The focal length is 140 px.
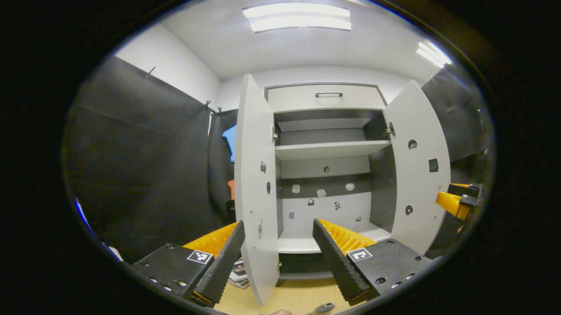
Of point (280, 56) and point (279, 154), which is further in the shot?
point (280, 56)

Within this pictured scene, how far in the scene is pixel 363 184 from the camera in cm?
63.5

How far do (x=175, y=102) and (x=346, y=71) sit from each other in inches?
85.40

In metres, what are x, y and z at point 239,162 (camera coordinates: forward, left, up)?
(0.226, 0.066, -0.004)

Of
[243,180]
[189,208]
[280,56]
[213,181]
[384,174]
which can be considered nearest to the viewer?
[243,180]

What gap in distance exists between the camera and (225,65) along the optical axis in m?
1.462

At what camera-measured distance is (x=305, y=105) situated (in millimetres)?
497

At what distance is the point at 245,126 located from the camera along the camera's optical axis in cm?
25.1

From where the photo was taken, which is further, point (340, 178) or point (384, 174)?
point (340, 178)

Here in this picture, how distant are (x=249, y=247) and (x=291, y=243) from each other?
1.188 ft

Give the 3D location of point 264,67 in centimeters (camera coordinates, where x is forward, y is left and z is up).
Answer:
(163.5, 21.2, 155.7)

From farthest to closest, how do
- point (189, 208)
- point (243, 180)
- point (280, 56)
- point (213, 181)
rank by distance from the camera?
point (280, 56) → point (213, 181) → point (189, 208) → point (243, 180)

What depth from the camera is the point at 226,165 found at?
3.296 feet

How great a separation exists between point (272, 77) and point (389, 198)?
2034 millimetres

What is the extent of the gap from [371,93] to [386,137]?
0.234 metres

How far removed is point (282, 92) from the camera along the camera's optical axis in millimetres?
526

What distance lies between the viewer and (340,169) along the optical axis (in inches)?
26.33

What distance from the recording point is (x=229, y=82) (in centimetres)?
167.5

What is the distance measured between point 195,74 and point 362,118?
1.816 metres

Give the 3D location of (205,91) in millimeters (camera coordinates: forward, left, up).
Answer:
(1383, 929, 981)

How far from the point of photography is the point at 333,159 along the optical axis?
2.236ft

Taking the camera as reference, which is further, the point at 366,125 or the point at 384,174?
the point at 366,125

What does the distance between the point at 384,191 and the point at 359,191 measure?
164mm
